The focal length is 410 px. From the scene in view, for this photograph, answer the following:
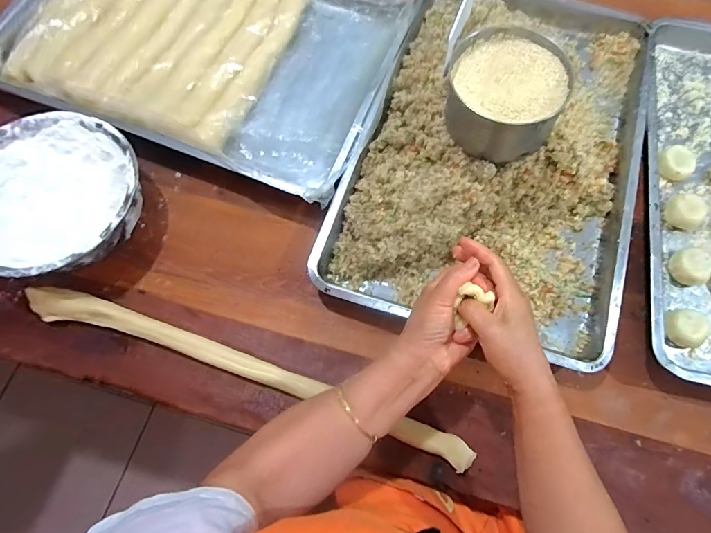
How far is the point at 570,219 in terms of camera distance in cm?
56.0

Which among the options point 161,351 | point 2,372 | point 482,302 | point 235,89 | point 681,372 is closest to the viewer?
point 482,302

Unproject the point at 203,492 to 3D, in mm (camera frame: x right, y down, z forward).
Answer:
(-116, 176, 333)

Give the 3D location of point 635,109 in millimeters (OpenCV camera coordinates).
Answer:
(427, -240, 577)

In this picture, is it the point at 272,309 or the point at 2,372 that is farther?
the point at 2,372

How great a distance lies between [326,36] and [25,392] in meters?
1.178

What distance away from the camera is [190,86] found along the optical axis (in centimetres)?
64.8

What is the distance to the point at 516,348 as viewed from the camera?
0.354 m

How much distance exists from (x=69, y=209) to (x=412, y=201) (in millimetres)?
456

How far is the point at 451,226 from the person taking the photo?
51.7 cm

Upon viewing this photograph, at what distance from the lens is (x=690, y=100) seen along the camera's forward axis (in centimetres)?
62.0

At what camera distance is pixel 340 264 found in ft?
1.826

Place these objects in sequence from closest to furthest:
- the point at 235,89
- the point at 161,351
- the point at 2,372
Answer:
the point at 161,351 → the point at 235,89 → the point at 2,372

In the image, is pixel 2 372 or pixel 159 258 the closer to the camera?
pixel 159 258

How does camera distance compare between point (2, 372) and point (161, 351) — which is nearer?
point (161, 351)

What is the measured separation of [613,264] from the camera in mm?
499

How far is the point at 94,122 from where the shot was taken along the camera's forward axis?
1.951ft

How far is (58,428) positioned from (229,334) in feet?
2.970

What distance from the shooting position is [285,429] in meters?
0.390

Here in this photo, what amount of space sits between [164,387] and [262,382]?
0.125m

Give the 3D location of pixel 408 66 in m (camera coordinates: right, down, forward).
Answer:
(0.084, -0.312, 0.630)

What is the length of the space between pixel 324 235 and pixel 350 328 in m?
0.128

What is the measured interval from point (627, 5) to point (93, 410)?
61.73 inches
